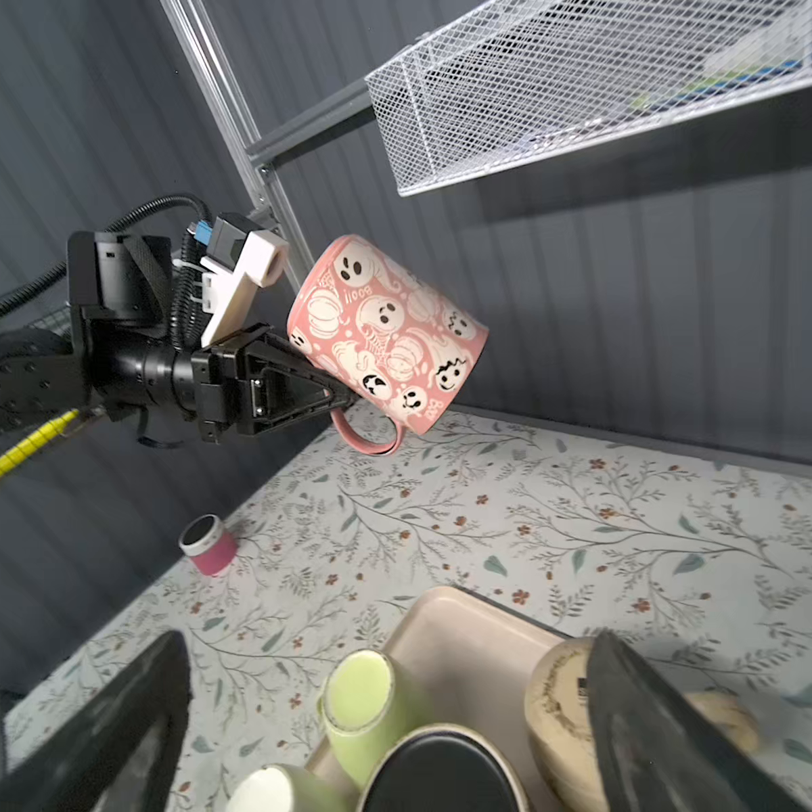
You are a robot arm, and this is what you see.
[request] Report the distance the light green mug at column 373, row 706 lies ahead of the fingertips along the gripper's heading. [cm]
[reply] 13.2 cm
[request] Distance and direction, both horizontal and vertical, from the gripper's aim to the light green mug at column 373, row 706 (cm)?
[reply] left by 1.5 cm, then down by 23.3 cm
